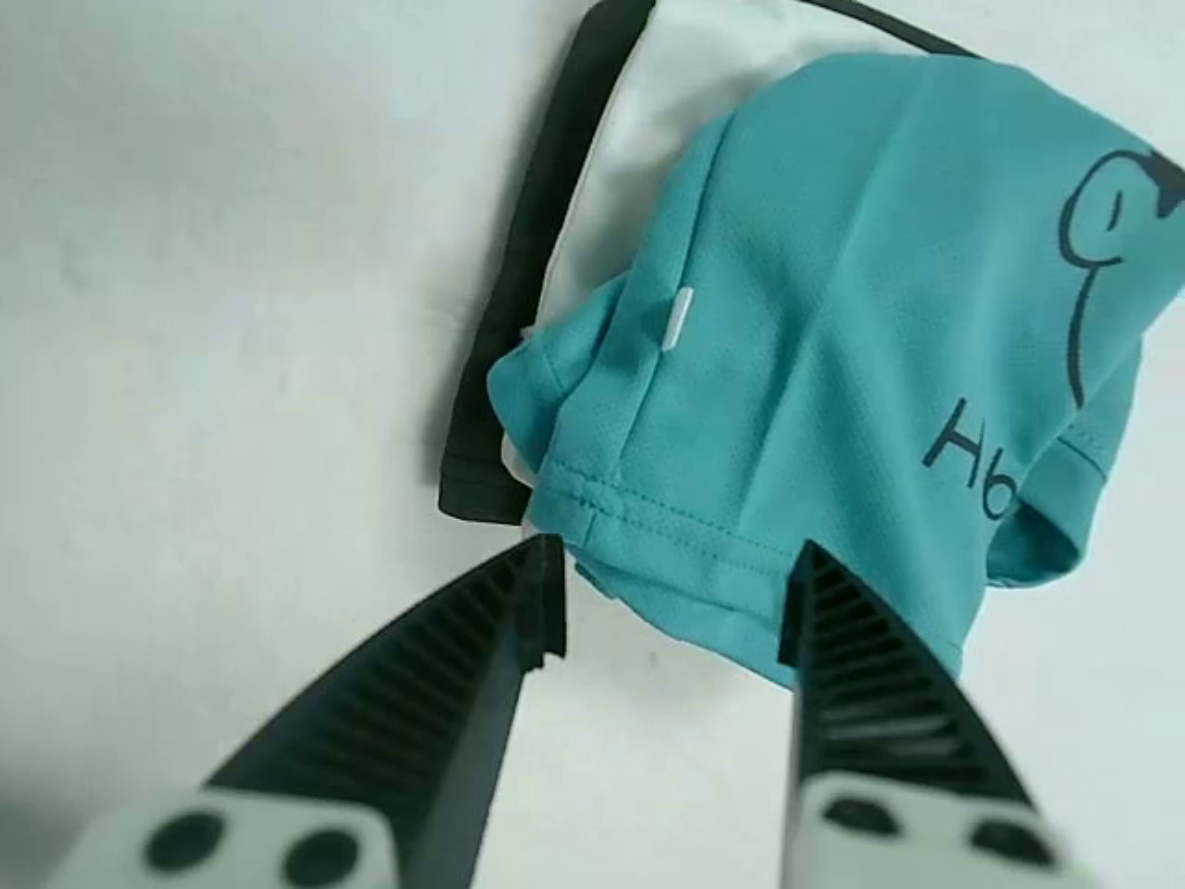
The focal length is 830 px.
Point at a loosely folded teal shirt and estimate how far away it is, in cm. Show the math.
Position in the image: (852, 315)
Endpoints: (648, 619), (1096, 115)
Apparent span = √((1096 − 648)² + (619 − 115)²) = 674 px
True span ≈ 15.6 cm
Depth = focal length × true span / apparent span = 830 × 15.6 / 674 = 19.2 cm
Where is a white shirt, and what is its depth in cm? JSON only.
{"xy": [689, 75], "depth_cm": 20.4}
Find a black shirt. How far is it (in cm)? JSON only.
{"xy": [554, 204], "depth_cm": 23.3}
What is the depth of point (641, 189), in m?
0.213
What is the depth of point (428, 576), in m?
0.260
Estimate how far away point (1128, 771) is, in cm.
30.9
